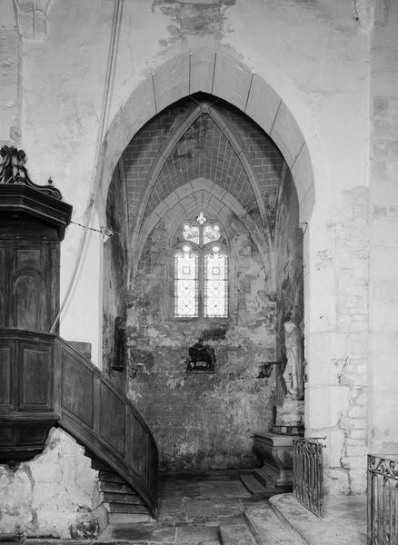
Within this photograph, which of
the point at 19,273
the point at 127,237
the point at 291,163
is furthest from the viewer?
the point at 127,237

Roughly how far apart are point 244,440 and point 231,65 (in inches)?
316

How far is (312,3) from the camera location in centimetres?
812

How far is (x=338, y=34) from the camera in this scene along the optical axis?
8086mm

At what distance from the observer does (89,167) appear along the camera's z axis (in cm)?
776

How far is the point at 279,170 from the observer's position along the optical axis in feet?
42.0

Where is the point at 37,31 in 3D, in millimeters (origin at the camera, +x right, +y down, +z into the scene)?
(-1973, -2952, 7781)

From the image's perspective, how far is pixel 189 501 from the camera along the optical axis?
9.54 m

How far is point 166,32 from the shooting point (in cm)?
806

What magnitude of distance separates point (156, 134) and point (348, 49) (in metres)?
5.08

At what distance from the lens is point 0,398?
5859 mm

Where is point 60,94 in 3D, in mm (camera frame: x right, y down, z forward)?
(-1702, -2182, 7812)

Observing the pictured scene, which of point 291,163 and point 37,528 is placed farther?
point 291,163

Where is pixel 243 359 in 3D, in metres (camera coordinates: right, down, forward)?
(0.96, 1.85, 13.57)

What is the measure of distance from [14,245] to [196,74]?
11.5 ft

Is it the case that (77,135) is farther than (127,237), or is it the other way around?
(127,237)

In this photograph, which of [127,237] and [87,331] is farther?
[127,237]

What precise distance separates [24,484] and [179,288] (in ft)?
24.3

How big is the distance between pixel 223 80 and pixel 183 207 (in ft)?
19.1

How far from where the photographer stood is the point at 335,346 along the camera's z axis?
7.67 metres

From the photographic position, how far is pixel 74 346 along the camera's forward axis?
7375 millimetres

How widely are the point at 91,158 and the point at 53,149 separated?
1.55 feet

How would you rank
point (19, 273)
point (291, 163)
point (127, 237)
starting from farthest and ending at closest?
point (127, 237)
point (291, 163)
point (19, 273)
